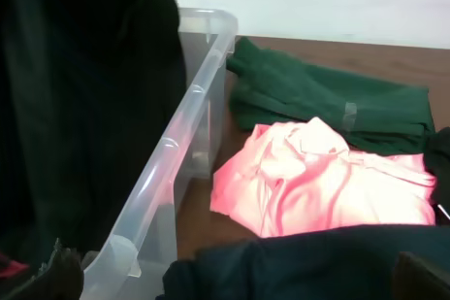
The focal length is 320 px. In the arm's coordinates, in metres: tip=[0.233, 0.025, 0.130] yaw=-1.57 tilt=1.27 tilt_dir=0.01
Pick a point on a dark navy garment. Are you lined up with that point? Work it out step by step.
Dark navy garment: at (337, 280)
Where the gripper would land if lowered straight down: below the picture
Error right in the picture: about 0.055 m
Error up in the picture: about 0.043 m
Picture right, in the arm's axes = (cos(yaw), sin(yaw)) = (cos(-1.57), sin(-1.57)) = (0.001, -1.000)
Picture up, in the arm's axes = (-sin(yaw), cos(yaw)) = (1.000, 0.001)
Move = error right * picture right + error up * picture up = 0.055 * (0.001, -1.000) + 0.043 * (1.000, 0.001) = (0.043, -0.055) m
Goal = tip + move = (0.233, 0.025) + (0.043, -0.055) = (0.276, -0.030) m
Distance to move = sqrt(0.043^2 + (-0.055)^2) = 0.070 m
Lined up (within 0.02 m)? 0.070 >= 0.02, so no
